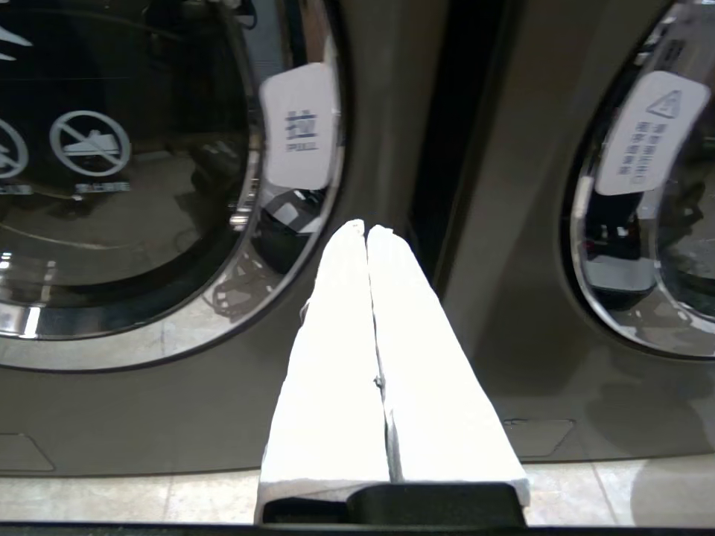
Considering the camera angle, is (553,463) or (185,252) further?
(553,463)

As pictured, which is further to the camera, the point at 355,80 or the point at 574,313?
the point at 574,313

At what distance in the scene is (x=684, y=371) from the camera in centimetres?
63.2

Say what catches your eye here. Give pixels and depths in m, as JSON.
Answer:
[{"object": "pale tiled floor", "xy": [68, 499], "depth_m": 0.675}]

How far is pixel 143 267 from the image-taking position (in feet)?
1.41

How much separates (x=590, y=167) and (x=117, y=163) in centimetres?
37.0

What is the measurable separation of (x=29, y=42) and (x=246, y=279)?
0.24 metres

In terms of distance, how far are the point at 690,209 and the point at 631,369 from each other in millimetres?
240

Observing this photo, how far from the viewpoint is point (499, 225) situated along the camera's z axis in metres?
0.46

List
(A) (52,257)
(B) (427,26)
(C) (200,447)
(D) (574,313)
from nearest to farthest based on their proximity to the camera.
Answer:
(B) (427,26) → (A) (52,257) → (D) (574,313) → (C) (200,447)

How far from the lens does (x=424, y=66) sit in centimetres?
36.2

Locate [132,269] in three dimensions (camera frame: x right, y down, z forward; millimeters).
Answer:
(-208, 1, 430)

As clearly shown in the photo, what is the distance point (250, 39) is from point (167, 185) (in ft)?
0.44

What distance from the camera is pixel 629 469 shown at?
0.80 meters

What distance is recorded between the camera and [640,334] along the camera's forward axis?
0.55 metres

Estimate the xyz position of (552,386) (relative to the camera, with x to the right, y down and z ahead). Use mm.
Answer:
(242, 150, 636)

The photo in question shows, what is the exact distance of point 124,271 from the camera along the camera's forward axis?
43.2cm

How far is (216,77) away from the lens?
325 mm
